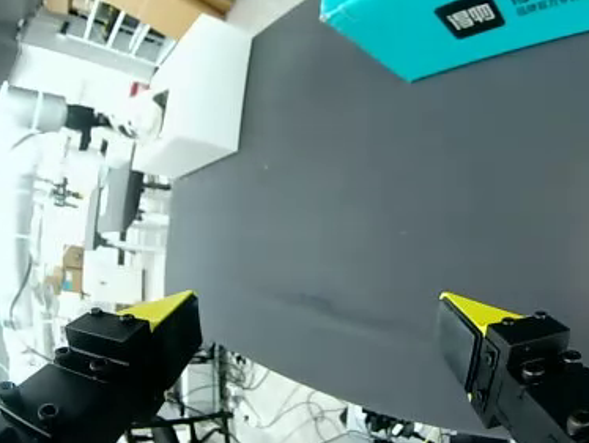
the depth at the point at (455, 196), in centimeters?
Around 31.9 centimeters.

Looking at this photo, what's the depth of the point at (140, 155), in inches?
Around 33.1 inches.

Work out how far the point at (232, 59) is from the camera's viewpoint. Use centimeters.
Around 67.7 centimeters.

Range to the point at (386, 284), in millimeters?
Around 375 millimeters.

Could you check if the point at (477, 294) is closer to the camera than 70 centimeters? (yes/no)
Yes.

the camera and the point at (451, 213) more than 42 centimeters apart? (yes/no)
No.

